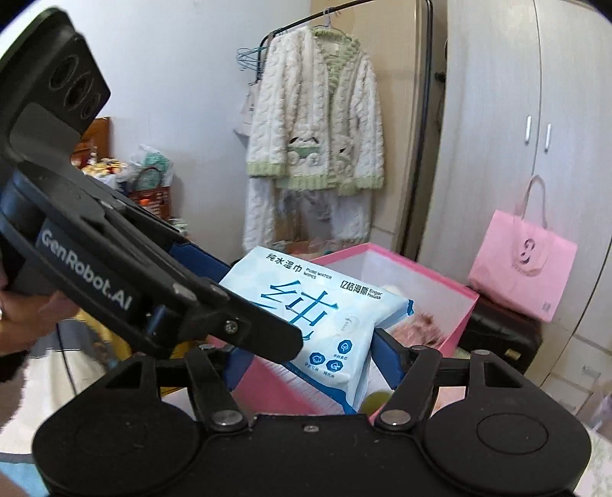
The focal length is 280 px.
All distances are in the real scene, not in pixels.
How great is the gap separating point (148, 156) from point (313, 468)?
4.499 feet

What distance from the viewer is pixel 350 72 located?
901 millimetres

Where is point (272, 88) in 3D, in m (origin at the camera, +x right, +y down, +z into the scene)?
(-0.122, -0.602, 0.802)

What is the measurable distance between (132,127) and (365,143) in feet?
3.48

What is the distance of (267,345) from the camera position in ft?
0.37

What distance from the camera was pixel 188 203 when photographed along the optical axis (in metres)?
1.38

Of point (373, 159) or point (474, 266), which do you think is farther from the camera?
point (373, 159)

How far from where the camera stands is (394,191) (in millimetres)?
1175

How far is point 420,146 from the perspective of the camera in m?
0.72

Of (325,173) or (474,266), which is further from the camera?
(325,173)

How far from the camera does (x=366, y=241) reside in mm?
1347

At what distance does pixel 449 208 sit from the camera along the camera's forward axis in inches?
36.34

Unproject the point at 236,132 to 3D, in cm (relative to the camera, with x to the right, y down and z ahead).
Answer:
(-39.1, -74.0, 136.6)

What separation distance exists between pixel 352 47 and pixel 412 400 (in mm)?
1201

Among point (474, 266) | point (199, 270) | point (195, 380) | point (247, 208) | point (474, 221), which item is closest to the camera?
point (195, 380)

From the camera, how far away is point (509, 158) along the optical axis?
2.341 feet

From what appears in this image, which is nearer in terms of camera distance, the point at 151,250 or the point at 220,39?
the point at 151,250

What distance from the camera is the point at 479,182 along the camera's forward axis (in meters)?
0.82

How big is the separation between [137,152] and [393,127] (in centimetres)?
116.6

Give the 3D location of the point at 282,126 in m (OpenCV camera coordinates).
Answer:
(-0.090, -0.474, 0.852)

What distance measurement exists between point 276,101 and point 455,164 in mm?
644

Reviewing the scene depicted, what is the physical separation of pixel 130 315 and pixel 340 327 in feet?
0.33

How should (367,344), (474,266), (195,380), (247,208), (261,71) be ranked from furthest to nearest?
(261,71) > (247,208) > (474,266) > (367,344) > (195,380)
